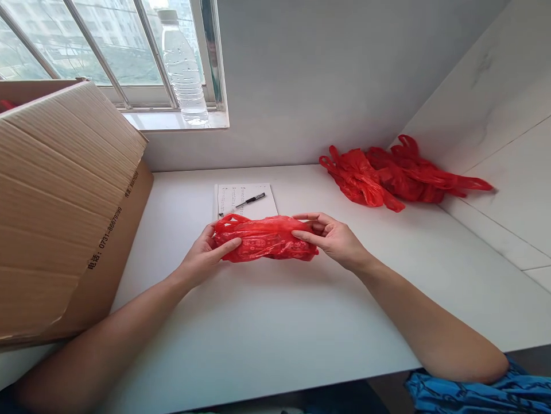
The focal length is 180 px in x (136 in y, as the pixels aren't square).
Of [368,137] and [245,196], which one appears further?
[368,137]

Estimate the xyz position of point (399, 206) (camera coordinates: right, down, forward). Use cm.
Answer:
(27.7, -0.3, 44.3)

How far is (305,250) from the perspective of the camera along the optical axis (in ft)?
0.998

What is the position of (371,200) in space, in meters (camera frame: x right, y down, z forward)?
(0.216, -0.020, 0.445)

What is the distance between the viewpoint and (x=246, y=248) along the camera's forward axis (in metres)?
0.292

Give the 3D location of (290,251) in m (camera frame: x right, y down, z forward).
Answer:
(0.023, 0.095, 0.297)

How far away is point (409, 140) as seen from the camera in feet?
1.873

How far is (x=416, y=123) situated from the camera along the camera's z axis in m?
0.554

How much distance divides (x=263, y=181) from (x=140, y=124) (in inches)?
18.16

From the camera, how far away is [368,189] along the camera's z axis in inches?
18.35

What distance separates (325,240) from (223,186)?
1.094 ft

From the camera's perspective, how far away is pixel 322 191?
0.531 m

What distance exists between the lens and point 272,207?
45.6 cm

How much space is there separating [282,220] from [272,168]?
0.306 meters

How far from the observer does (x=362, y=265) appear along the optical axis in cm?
27.3

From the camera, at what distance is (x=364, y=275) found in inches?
10.98

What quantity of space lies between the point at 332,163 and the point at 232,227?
0.423 m

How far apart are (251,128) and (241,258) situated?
1.458 ft

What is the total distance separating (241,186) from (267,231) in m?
0.248
